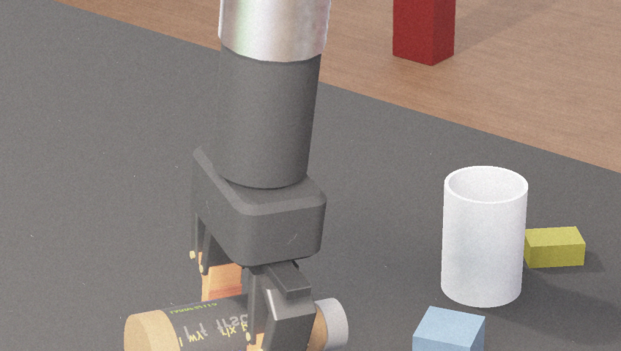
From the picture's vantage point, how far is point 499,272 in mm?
981

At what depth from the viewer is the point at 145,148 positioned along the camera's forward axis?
127.0 centimetres

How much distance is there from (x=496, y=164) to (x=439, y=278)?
22.6cm

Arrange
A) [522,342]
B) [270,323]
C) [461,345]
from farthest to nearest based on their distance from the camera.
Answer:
1. [522,342]
2. [461,345]
3. [270,323]

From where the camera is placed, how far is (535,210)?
113.8cm

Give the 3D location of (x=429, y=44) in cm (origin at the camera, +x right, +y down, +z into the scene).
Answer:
(34.3, -37.6, 360.7)

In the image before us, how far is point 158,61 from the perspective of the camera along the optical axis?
148.8 cm

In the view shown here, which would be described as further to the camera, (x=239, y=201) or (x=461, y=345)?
(x=461, y=345)

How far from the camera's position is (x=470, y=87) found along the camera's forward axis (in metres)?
3.489

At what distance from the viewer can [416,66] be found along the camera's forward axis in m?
3.634

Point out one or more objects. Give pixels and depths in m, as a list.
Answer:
- mug (483,235): 0.965 m
- block (553,247): 1.039 m

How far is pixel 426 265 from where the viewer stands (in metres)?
1.054

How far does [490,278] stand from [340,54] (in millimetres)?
2788

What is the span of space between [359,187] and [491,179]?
20.1 cm

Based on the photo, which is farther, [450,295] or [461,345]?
[450,295]

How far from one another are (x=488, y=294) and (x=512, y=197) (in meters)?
0.081

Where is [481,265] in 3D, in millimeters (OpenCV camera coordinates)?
(133, 70, 977)

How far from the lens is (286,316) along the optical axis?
2.071ft
